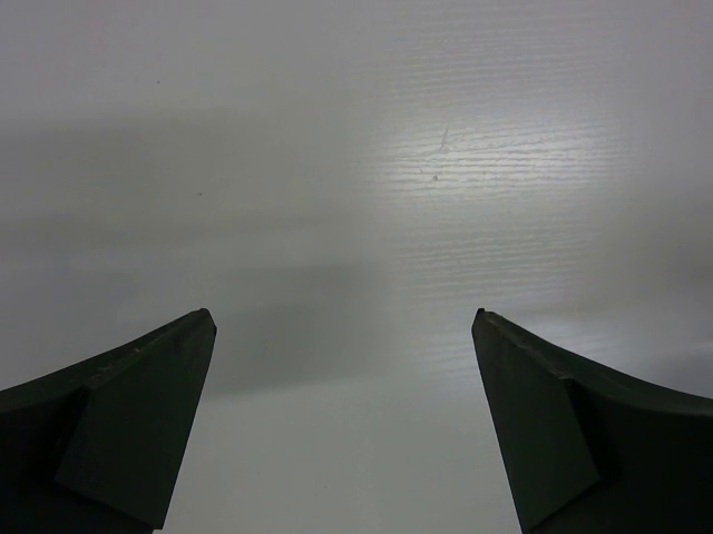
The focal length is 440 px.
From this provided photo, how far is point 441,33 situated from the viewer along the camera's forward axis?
21.2 cm

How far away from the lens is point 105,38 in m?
0.20

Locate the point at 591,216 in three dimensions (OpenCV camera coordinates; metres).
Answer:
(0.127, -0.028, 0.239)

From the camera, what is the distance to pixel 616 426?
0.222ft

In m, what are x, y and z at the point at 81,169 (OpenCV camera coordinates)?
(-0.133, -0.047, 0.207)

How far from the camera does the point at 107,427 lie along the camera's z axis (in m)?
0.09

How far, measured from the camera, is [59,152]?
204mm

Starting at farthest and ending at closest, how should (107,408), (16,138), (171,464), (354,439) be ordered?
(354,439)
(16,138)
(171,464)
(107,408)

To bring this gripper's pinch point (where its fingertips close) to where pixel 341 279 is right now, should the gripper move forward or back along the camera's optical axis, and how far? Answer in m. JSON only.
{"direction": "forward", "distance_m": 0.082}

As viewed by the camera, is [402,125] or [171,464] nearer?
[171,464]

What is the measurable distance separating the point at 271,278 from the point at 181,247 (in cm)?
4.7

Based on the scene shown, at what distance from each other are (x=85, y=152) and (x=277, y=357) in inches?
5.43

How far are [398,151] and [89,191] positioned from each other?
0.15 meters

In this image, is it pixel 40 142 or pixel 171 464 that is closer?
pixel 171 464

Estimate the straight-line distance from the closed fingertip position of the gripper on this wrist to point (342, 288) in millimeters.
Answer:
84

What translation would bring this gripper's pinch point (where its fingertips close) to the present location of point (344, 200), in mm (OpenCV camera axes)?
(-1, -53, 74)

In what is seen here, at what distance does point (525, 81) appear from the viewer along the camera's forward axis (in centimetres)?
22.1

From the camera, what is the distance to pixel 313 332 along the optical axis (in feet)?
0.77

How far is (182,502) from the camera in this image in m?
0.25

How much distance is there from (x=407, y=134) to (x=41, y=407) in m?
0.19

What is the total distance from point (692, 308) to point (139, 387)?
0.29 meters

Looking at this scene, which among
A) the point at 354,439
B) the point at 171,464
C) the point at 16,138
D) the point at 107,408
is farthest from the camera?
the point at 354,439

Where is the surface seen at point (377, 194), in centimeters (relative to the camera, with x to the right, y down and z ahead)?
(0.8, -3.8, 22.4)

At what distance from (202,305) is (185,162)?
0.237 ft

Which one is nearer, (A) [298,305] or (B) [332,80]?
(B) [332,80]

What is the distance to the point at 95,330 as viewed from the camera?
22.3 centimetres

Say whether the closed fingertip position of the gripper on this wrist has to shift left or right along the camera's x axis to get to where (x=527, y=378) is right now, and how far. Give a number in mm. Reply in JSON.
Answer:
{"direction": "right", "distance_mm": 47}
